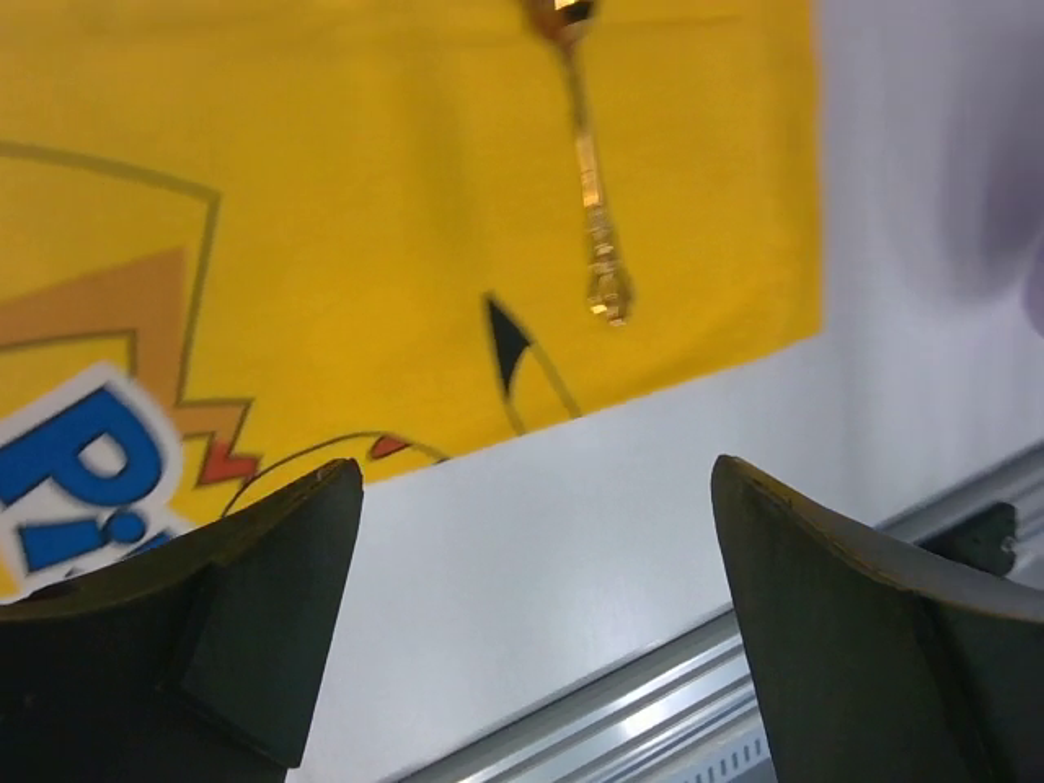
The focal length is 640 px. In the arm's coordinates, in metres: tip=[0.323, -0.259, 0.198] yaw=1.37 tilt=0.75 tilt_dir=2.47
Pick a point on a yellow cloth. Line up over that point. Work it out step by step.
Yellow cloth: at (273, 203)
Spot straight below the gripper: (395, 359)
Error right in the picture ~ -0.049 m
Error up in the picture ~ 0.073 m
Picture right, in the arm's axes = (cos(yaw), sin(yaw)) = (cos(1.37), sin(1.37)) = (0.199, 0.980)
Picture up, in the arm's axes = (-sin(yaw), cos(yaw)) = (-0.980, 0.199)
Move = error right * picture right + error up * picture up = -0.049 * (0.199, 0.980) + 0.073 * (-0.980, 0.199) = (-0.081, -0.033) m
New position = tip + move = (0.323, -0.259) + (-0.081, -0.033) = (0.242, -0.292) m
Distance to move = sqrt((-0.081)**2 + (-0.033)**2) = 0.087 m
Lined up to begin with (within 0.02 m)? 0.087 >= 0.02, so no
